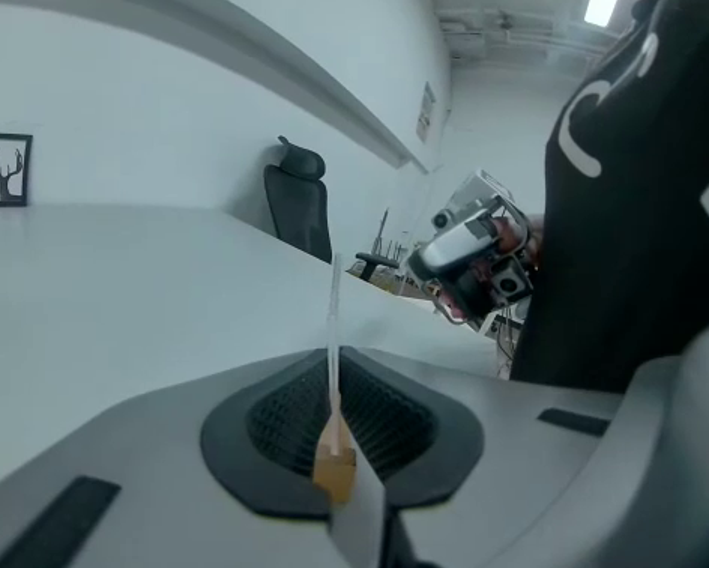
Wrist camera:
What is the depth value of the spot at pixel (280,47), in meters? 0.530 m
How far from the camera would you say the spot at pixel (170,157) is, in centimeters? 52.3 cm
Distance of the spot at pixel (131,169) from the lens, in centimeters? 44.1 cm
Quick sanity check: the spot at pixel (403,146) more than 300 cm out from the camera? no
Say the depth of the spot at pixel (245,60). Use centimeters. 52.7 cm
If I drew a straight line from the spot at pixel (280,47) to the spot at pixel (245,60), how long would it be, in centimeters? 14.1 cm
